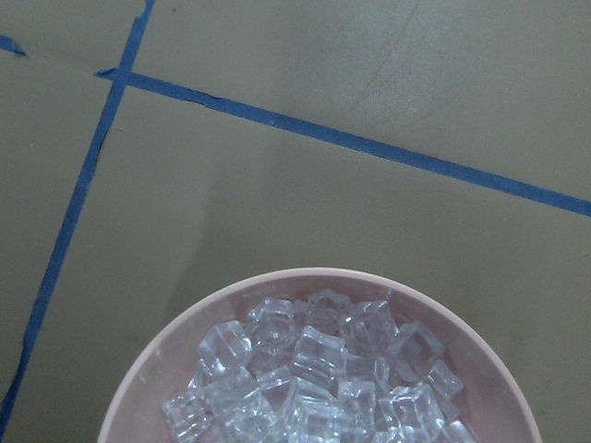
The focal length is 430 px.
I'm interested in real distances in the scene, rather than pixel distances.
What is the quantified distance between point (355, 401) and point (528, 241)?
6.41 inches

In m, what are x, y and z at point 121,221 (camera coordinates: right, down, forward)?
(-0.122, 0.001, 0.297)

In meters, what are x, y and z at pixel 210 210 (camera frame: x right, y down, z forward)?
(-0.060, -0.006, 0.296)

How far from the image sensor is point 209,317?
0.216 meters

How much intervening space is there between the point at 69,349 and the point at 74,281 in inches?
1.80

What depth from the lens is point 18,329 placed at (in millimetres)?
292

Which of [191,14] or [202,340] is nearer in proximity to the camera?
[202,340]

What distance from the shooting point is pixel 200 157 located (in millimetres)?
300

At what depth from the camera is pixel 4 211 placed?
0.299 m

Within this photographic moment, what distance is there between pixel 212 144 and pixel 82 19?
13.4cm

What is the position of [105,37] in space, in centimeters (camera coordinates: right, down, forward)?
(-13.8, -13.2, 30.8)

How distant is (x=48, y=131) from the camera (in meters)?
0.303

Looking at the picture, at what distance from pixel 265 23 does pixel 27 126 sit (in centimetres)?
18.6

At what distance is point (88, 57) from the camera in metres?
0.307

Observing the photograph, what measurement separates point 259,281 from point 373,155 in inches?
5.63

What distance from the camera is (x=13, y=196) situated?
0.300 meters

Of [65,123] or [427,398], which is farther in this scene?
[65,123]

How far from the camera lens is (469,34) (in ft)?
0.994

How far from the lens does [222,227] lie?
11.63 inches

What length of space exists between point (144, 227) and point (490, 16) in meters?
0.287
